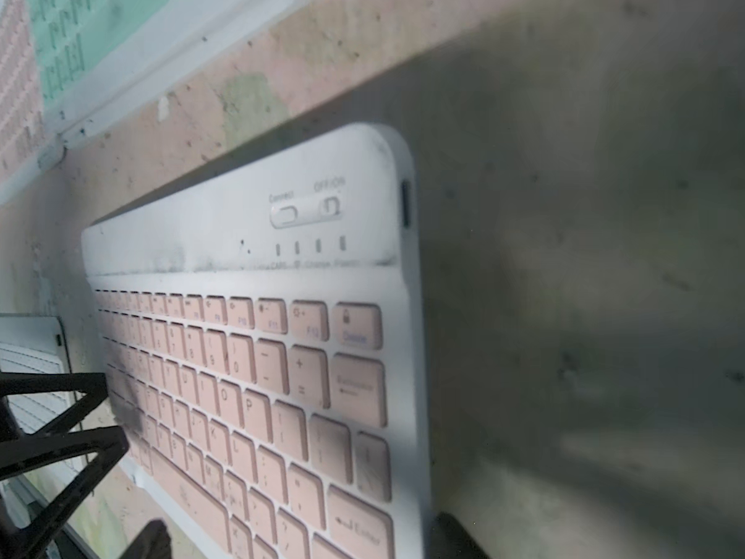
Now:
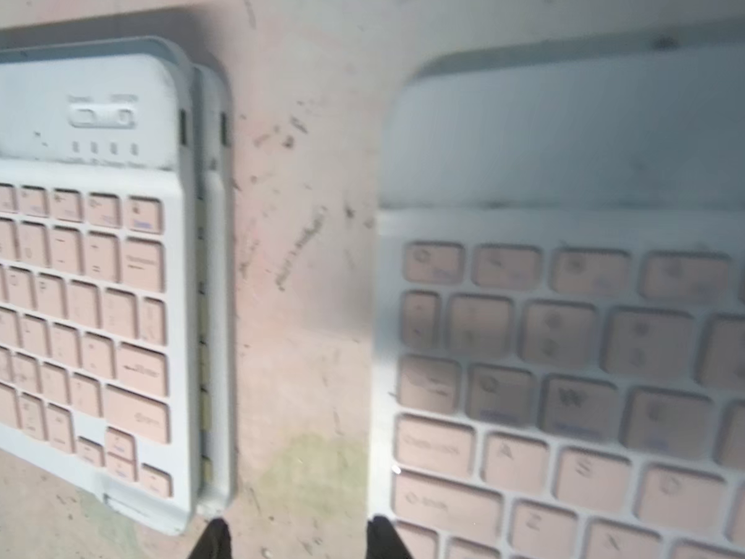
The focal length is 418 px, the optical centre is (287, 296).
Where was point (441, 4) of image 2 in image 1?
out of view
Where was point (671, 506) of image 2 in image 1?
out of view
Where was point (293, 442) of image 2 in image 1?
out of view
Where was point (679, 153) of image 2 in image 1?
out of view
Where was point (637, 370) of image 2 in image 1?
out of view
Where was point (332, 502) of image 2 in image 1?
out of view
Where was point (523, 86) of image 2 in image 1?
out of view
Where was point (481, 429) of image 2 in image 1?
out of view
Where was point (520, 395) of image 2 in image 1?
out of view
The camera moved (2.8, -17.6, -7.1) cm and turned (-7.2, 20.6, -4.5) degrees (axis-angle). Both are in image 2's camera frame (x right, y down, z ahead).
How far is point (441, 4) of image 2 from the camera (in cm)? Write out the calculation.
In image 1: out of view, so can't triangulate
Depth ≈ 9.9 cm
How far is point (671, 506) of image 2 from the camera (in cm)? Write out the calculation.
In image 1: out of view, so can't triangulate
Depth ≈ 10.2 cm
